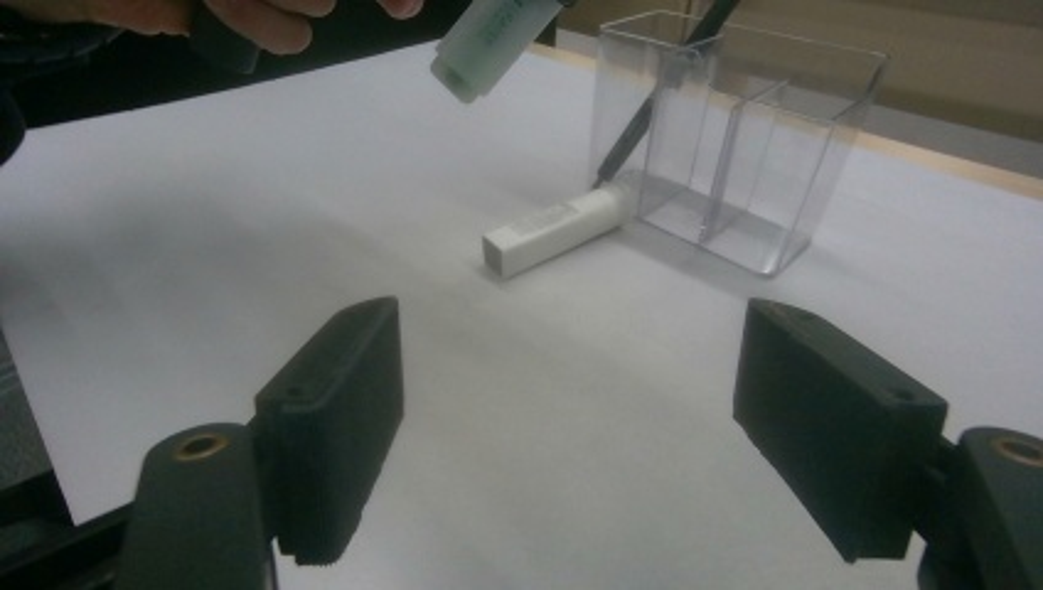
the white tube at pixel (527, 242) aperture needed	2.5 cm
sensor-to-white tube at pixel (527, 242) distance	27.0 cm
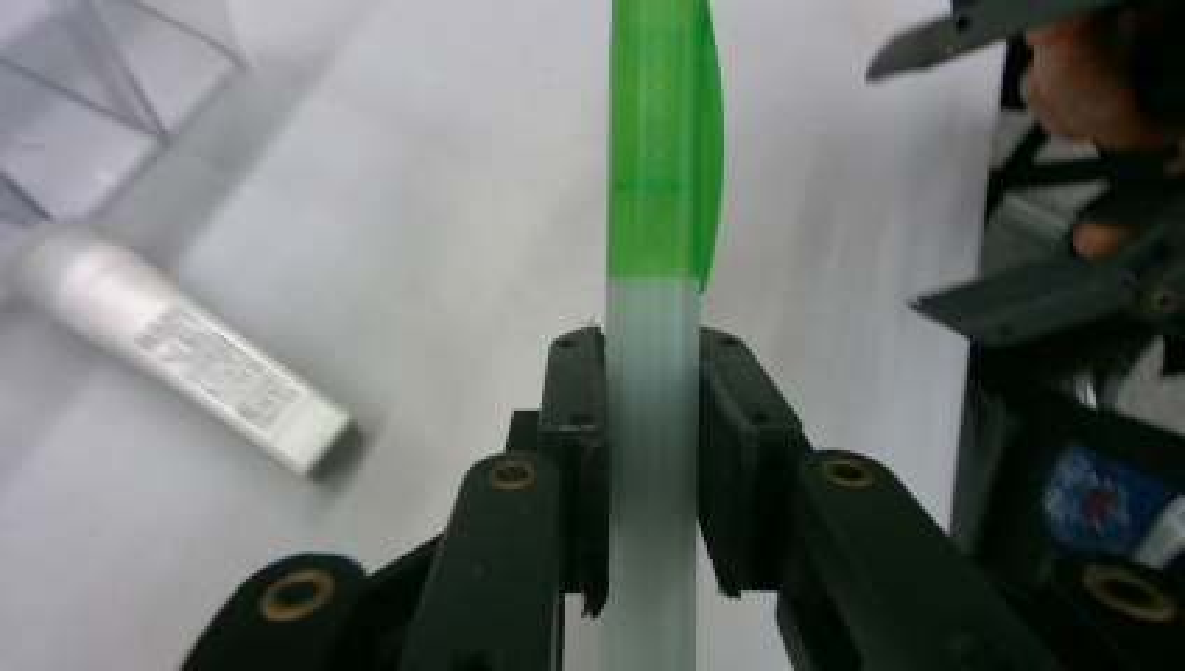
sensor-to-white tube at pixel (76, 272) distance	14.8 cm
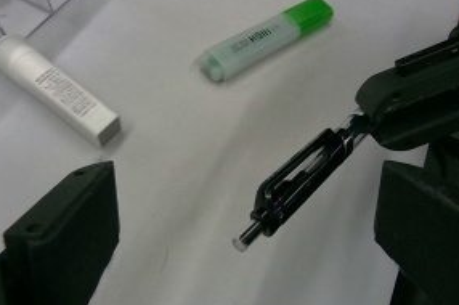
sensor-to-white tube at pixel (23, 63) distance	21.0 cm
